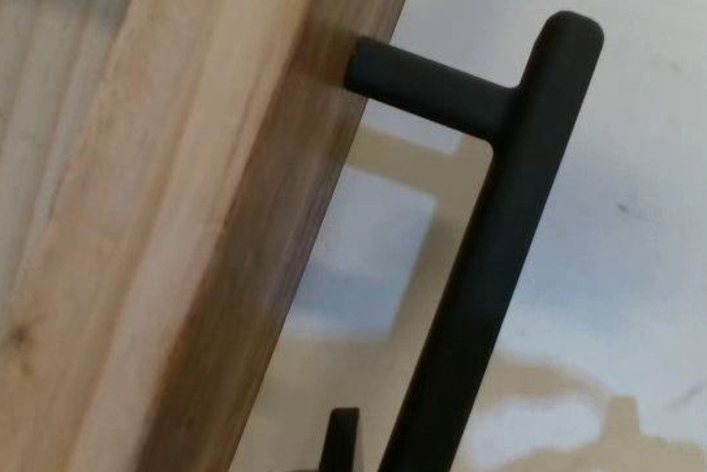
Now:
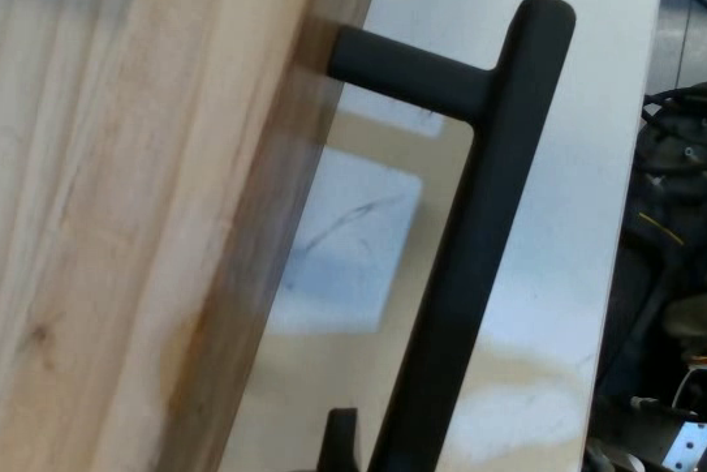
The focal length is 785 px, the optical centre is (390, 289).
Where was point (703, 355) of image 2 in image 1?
out of view
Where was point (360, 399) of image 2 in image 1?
out of view
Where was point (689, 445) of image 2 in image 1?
out of view
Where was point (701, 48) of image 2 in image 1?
out of view
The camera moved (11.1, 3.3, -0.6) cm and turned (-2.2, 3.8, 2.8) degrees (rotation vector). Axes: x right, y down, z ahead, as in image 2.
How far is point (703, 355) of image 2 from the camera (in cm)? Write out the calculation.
Same point in image 1: out of view, so can't triangulate
Estimated depth ≈ 94.7 cm
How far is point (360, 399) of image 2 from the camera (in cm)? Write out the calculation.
Same point in image 1: out of view, so can't triangulate
Estimated depth ≈ 26.0 cm
